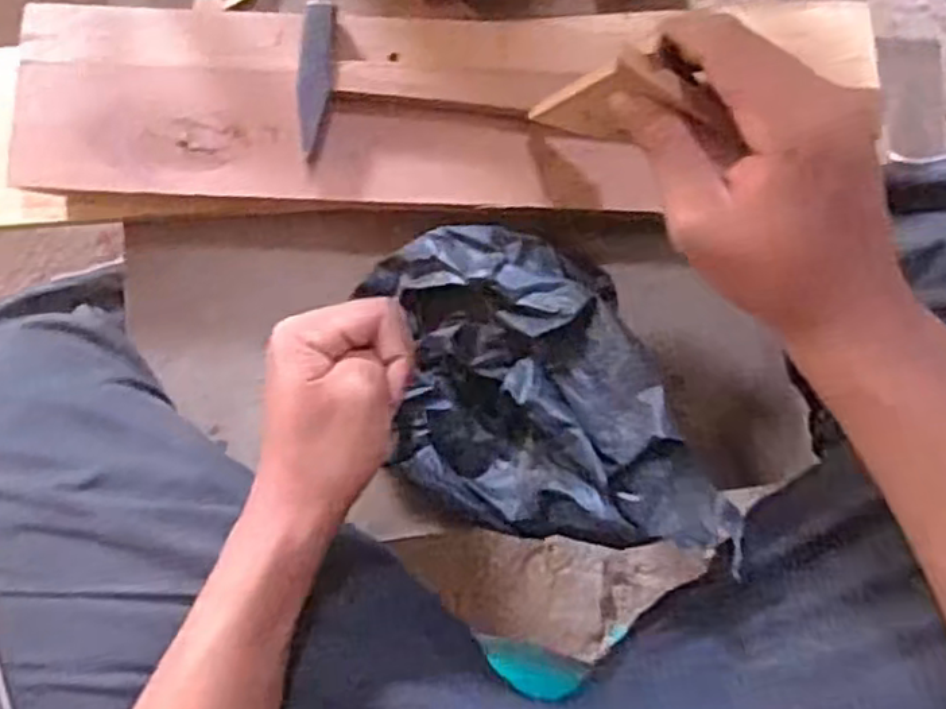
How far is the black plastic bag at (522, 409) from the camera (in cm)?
49.6
